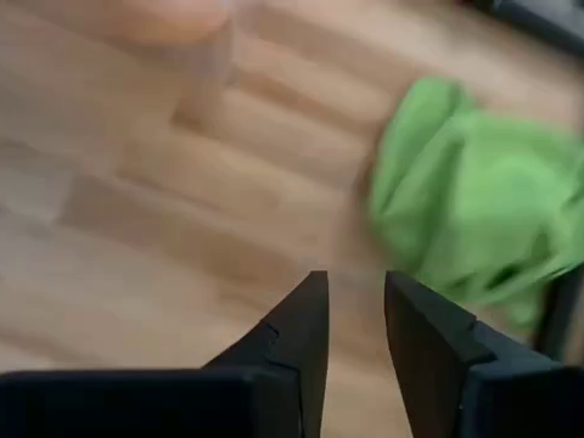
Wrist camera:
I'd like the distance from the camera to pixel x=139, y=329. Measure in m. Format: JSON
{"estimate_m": 0.28}

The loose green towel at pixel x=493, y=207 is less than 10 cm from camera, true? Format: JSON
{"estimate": false}

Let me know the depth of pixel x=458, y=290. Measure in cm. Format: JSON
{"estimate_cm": 27}

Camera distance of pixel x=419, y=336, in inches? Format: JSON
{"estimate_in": 3}

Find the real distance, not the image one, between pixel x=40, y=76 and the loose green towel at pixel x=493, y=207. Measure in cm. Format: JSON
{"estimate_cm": 32}

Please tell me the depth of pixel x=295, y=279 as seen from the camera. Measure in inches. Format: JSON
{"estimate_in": 12}

